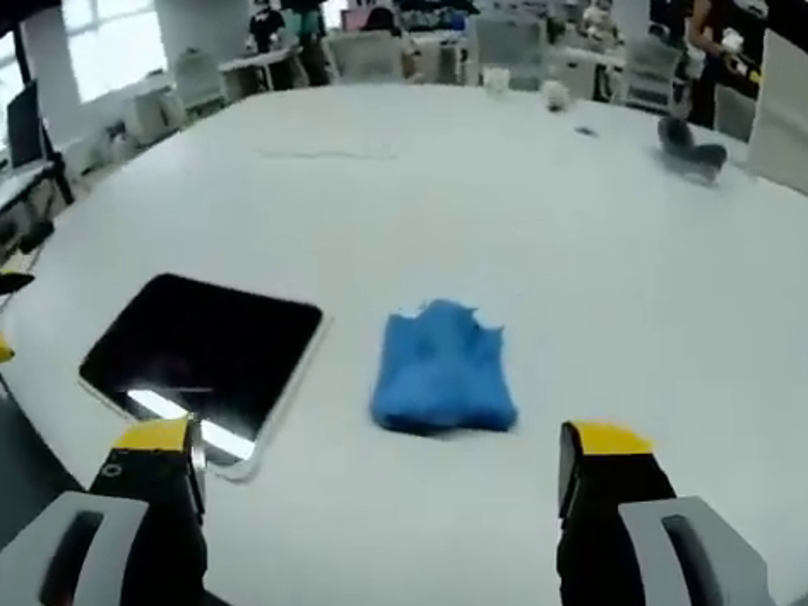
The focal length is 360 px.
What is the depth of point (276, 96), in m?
1.14
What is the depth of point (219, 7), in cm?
501.4
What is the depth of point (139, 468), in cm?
6.7
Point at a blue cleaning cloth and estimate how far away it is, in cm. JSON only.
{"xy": [440, 375], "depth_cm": 22.4}
